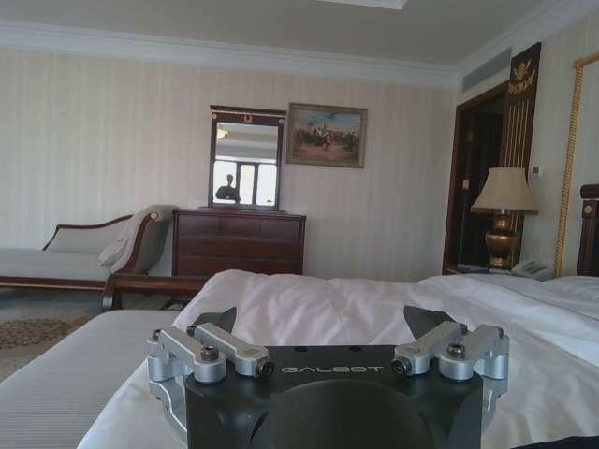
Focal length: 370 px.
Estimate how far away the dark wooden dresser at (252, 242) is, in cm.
325.0
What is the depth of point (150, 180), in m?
3.642
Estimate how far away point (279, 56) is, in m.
3.656
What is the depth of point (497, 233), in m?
2.651
